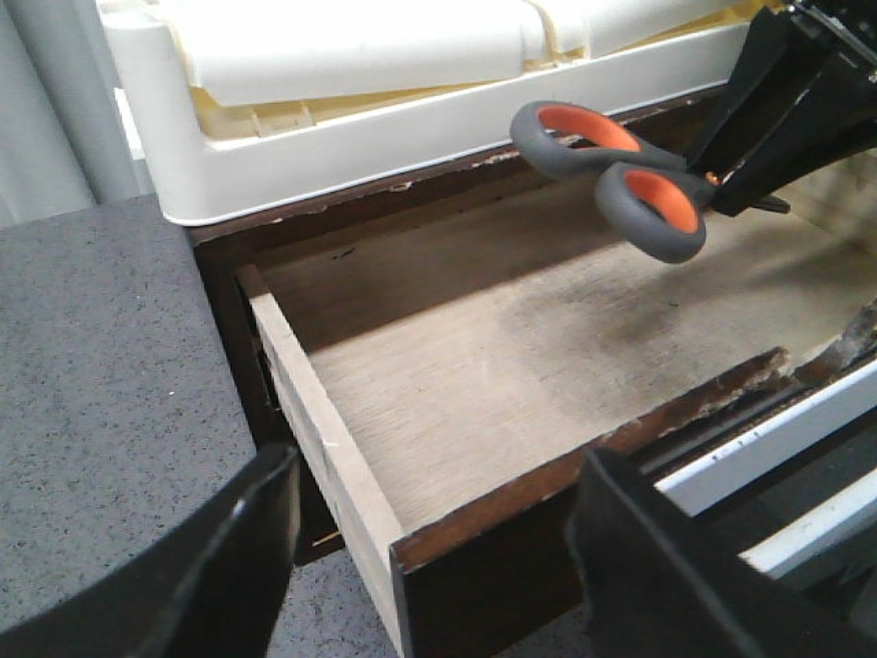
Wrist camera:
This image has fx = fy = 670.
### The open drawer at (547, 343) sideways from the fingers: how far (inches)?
right by 2.2 in

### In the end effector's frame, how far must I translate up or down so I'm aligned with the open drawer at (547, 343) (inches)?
down by 2.5 in

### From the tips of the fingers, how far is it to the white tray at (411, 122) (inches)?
7.3 in

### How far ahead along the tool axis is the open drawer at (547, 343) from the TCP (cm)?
20.7 cm

